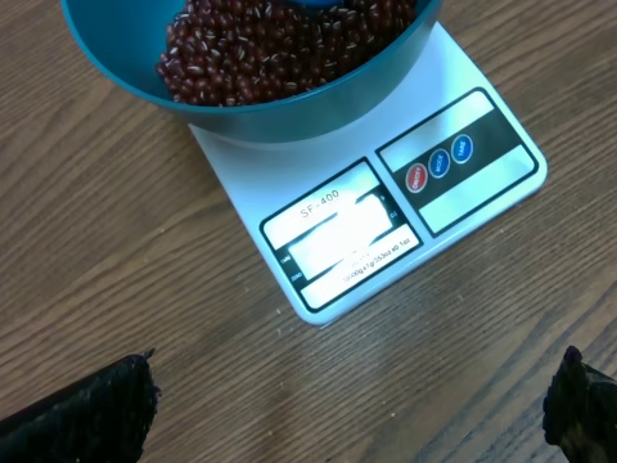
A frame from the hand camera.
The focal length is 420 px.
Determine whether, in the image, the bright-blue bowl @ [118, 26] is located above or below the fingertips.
above

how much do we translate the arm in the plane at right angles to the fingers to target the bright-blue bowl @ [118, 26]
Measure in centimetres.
11.0 cm to the left and 7.4 cm up

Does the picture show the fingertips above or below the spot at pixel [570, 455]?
above

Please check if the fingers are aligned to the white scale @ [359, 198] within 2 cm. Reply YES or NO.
YES

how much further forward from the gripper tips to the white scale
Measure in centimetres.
13.3 cm

